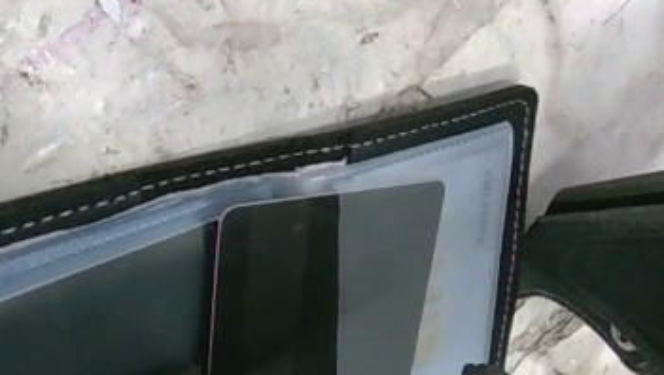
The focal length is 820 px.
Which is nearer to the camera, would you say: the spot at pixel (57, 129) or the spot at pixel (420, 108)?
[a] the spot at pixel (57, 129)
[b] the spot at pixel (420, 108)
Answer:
a
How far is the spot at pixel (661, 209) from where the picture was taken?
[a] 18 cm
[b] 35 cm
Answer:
a
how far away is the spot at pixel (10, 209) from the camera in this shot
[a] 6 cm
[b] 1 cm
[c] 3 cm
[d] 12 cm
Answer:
d
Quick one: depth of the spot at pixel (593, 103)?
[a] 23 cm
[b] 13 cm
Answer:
a
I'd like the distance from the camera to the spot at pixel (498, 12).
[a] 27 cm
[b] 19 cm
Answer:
b
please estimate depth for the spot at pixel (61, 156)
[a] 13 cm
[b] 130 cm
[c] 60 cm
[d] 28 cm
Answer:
a
